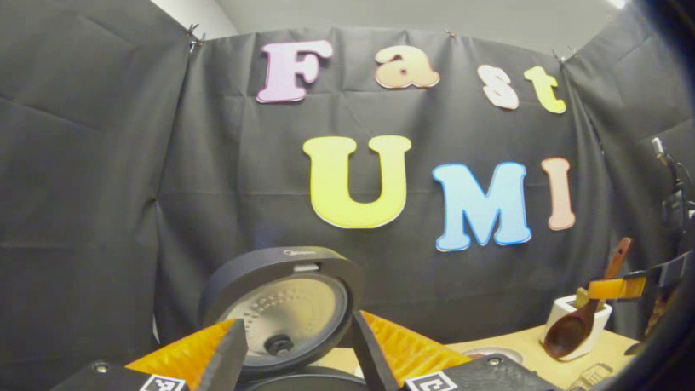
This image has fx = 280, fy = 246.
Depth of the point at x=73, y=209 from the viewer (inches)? 17.8 inches
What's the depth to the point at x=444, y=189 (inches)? 34.1 inches
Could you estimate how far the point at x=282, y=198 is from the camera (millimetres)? 843 millimetres
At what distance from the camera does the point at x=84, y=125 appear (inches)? 18.9 inches
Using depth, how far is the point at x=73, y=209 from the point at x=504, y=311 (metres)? 1.424 metres
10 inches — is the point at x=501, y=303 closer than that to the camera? No
